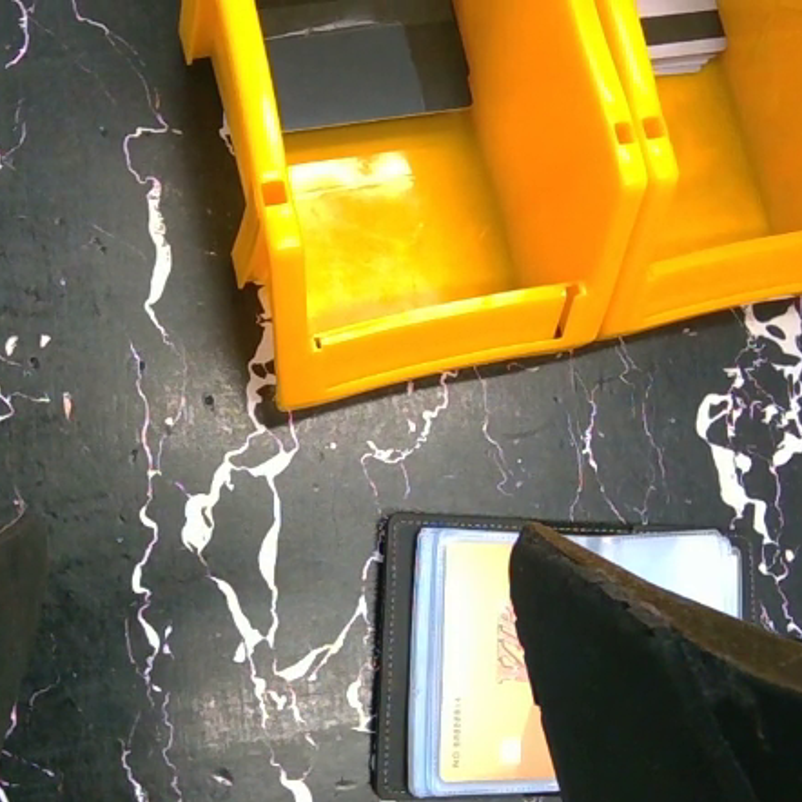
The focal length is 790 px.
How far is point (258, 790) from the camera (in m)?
0.280
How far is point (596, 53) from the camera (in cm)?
23.9
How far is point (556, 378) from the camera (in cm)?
31.4
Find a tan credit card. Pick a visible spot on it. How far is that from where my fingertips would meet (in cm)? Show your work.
Where the fingertips would meet: at (273, 537), depth ≈ 14.9 cm
Tan credit card: at (494, 748), depth ≈ 28.5 cm
Ahead = object depth − fingertip depth = 28.5 − 14.9 = 13.6 cm
Right of the fingertips ≈ 7.9 cm
Down from the fingertips ≈ 9.4 cm
Total distance = √(ahead² + right² + down²) = √(13.6² + 7.9² + 9.4²) = 18.3 cm
